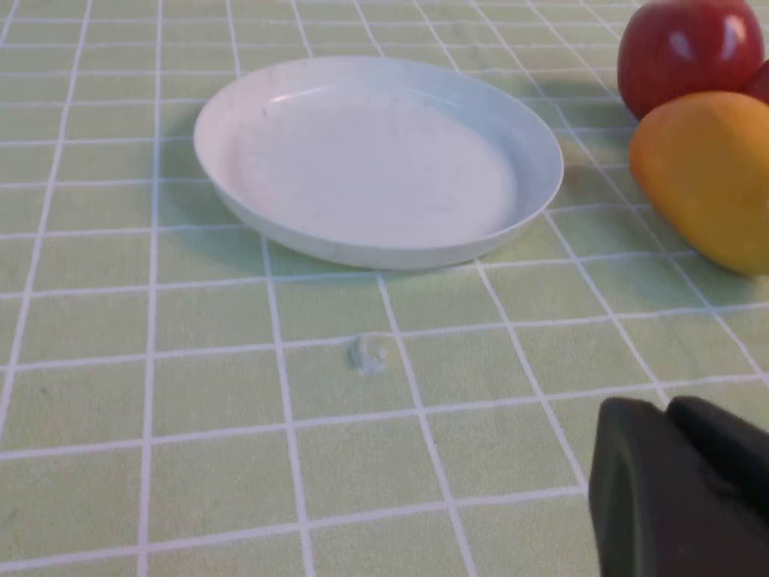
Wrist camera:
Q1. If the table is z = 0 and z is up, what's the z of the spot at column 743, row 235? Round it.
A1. 1 inch

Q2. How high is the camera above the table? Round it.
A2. 8 inches

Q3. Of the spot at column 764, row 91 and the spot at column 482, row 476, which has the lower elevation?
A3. The spot at column 482, row 476

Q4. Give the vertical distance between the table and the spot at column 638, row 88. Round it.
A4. 1 inch

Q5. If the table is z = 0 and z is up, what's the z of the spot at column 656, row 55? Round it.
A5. 2 inches

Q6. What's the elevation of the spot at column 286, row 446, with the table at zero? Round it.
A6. 0 inches

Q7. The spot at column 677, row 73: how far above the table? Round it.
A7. 2 inches

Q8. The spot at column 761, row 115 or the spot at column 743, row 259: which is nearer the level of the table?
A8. The spot at column 743, row 259

